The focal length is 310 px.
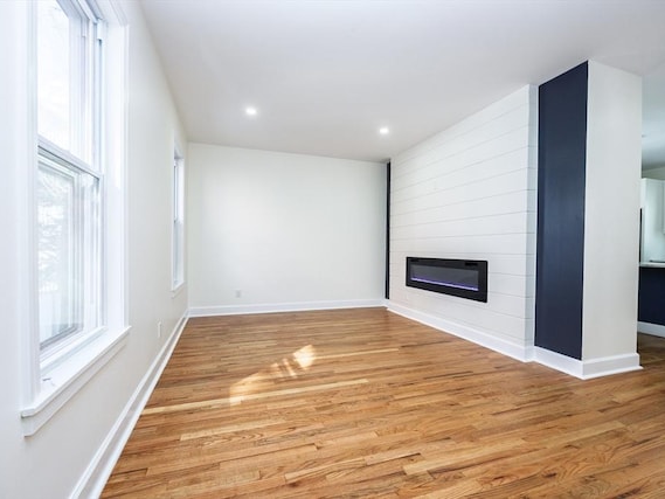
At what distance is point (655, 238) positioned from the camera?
5813 millimetres

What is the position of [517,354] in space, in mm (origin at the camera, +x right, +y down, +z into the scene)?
(1852, 1054, 3094)

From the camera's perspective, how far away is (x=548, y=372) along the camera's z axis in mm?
2784

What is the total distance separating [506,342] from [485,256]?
0.94 metres

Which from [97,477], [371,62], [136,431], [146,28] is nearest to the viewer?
[97,477]

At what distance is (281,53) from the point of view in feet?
8.34

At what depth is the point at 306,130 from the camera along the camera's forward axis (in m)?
4.27

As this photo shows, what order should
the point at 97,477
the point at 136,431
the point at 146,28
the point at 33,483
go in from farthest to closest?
the point at 146,28
the point at 136,431
the point at 97,477
the point at 33,483

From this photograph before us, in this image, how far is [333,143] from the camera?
15.8 feet

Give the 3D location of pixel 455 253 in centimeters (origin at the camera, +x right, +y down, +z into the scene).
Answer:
(158, 4, 397)

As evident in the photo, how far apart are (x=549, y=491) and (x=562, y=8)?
2816 millimetres

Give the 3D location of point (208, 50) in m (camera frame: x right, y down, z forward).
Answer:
(-1.01, -1.62, 2.52)

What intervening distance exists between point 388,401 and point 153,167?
249 cm

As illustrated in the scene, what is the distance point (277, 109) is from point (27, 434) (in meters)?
3.48

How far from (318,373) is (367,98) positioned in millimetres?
2830

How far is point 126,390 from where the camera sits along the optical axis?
5.95 feet

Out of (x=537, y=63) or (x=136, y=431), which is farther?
(x=537, y=63)

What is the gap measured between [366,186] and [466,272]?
275 centimetres

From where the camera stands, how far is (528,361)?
9.92 ft

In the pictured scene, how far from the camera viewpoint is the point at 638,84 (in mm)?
2867

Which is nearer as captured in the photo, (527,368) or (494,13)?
(494,13)

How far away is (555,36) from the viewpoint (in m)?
2.32

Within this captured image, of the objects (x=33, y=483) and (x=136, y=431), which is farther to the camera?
(x=136, y=431)
